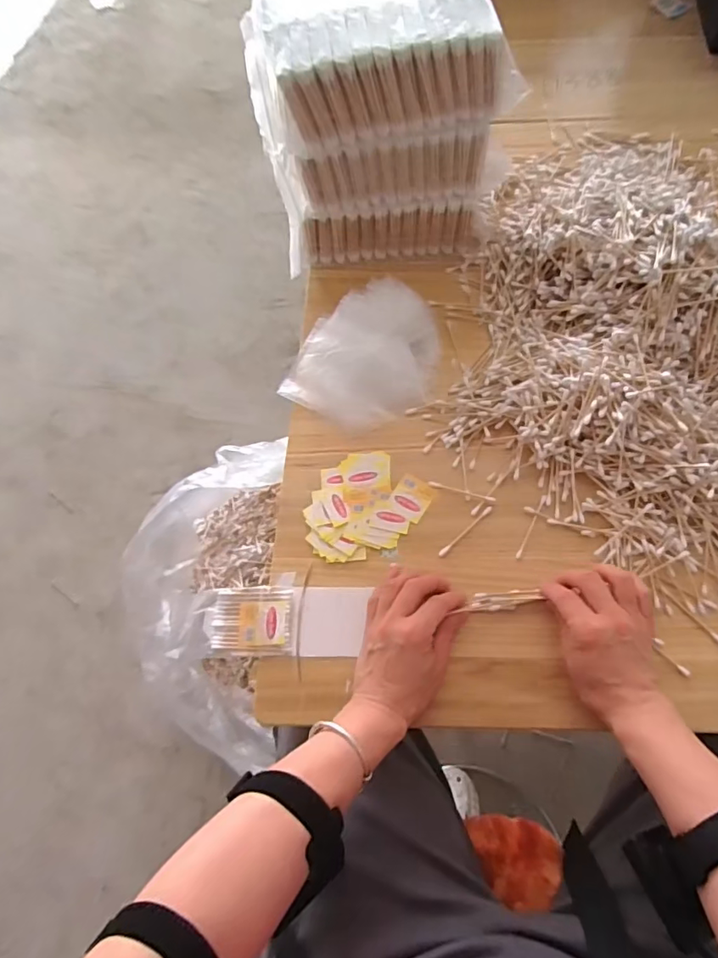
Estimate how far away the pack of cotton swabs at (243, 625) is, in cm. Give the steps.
Edges: (202, 621), (293, 621)
Actual size: about 8.2 cm
Apparent size = 293 - 202 = 91 px
Focal length: about 520 px
Distance = focal length * actual size / apparent size = 520 * 8.2 / 91 = 46.9 cm
